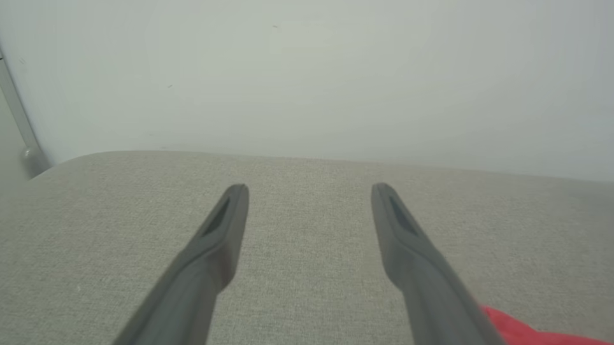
* **more distant: the surface at (x=609, y=197) or the surface at (x=346, y=327):** The surface at (x=609, y=197).
* **the surface at (x=371, y=75) camera range:** 584 mm.
* **dist the surface at (x=609, y=197) to the surface at (x=504, y=239):** 228 mm.
* **sensor-to-surface at (x=205, y=48) distance:** 593 mm.
* **front-most of the surface at (x=504, y=239), the surface at (x=81, y=162):** The surface at (x=504, y=239).
* **the surface at (x=334, y=44) distance to camera:** 564 mm.
